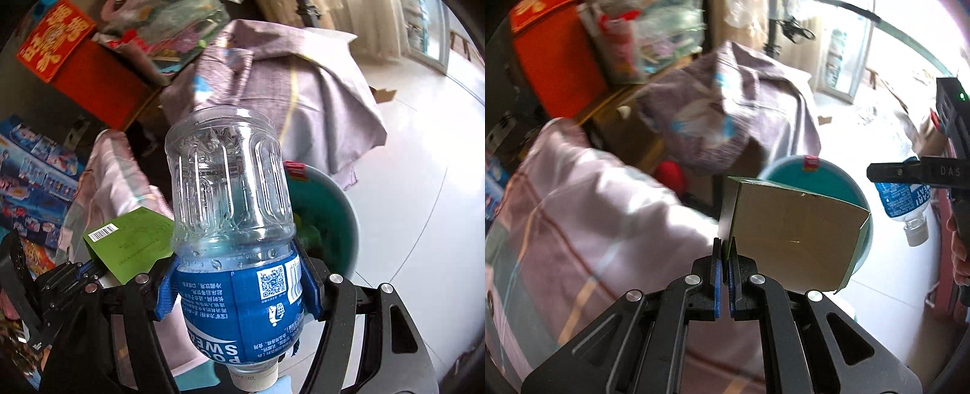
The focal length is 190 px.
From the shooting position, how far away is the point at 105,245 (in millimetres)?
144

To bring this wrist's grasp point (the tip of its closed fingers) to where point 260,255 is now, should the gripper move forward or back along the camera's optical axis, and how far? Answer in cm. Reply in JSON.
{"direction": "back", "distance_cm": 5.1}

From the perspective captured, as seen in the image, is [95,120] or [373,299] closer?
[373,299]

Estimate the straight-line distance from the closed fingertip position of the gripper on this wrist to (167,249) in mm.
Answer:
81

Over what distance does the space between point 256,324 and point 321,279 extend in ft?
0.123

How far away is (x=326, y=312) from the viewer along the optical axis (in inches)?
2.41

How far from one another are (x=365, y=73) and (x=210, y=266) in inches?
48.56

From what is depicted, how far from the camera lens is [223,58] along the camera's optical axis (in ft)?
0.930

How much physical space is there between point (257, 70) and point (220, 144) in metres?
0.294

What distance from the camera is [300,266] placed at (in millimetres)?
88

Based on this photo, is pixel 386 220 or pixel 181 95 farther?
pixel 386 220

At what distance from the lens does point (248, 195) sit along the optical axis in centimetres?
8.4

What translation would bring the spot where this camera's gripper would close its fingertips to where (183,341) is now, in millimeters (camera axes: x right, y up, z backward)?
(-68, -135, -32)

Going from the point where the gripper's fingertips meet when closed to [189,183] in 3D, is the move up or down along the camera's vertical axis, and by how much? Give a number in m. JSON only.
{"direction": "up", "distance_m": 0.042}

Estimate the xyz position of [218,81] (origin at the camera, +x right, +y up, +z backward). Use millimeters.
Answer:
(-39, 206, -293)

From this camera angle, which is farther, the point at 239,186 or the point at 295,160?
the point at 295,160

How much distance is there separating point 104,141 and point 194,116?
22.35 inches

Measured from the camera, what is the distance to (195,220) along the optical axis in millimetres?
85

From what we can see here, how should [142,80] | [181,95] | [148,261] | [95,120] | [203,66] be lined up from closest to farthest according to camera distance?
1. [148,261]
2. [203,66]
3. [181,95]
4. [142,80]
5. [95,120]

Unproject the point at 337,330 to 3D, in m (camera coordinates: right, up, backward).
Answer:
(0.033, -0.046, -0.044)

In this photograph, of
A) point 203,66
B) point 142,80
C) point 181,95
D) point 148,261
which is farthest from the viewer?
point 142,80

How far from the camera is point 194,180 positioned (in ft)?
0.285

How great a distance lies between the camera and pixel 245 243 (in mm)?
78

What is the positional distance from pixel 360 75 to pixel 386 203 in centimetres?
44.4

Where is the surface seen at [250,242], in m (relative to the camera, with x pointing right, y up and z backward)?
(0.005, -0.021, -0.079)

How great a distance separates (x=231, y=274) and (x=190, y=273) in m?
0.020

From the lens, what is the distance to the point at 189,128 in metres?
0.089
